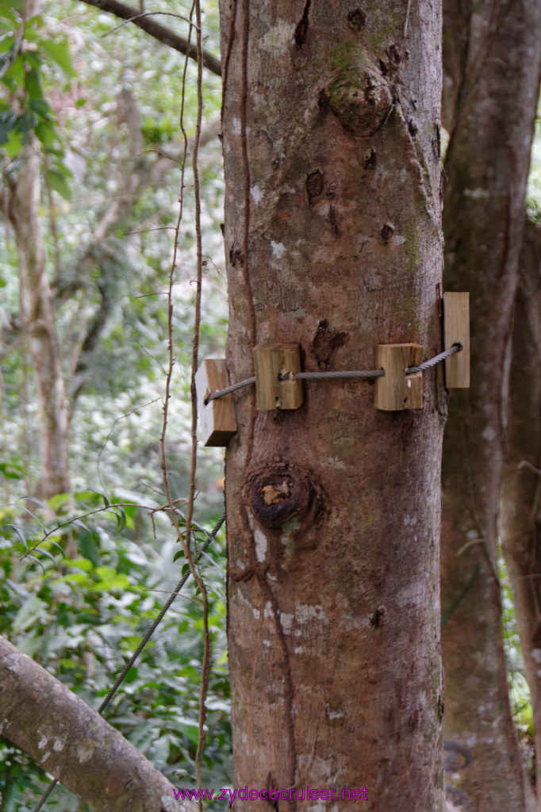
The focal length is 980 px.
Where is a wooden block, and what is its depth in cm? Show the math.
Position in the image: (457, 335)
Endpoints: (455, 293), (458, 388)
Span in pixels = √((458 − 455)² + (388 − 293)²) = 95 px
True span ≈ 13.1 cm
Depth = focal length × true span / span in pixels = 980 × 13.1 / 95 = 135.1 cm
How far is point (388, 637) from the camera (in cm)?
127.3
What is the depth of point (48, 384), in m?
4.014
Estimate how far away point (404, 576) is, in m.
1.290
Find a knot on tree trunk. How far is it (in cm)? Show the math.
Position in the image: (279, 494)
Endpoints: (247, 501), (313, 486)
Span in pixels = √((313 − 247)² + (501 − 486)²) = 68 px
True span ≈ 8.6 cm
Depth = focal length × true span / span in pixels = 980 × 8.6 / 68 = 123.9 cm
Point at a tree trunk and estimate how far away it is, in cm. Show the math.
Position in the image: (40, 327)
Endpoints: (24, 149), (58, 493)
Span in pixels = √((58 − 24)² + (493 − 149)²) = 346 px
True span ≈ 140.8 cm
Depth = focal length × true span / span in pixels = 980 × 140.8 / 346 = 398.8 cm
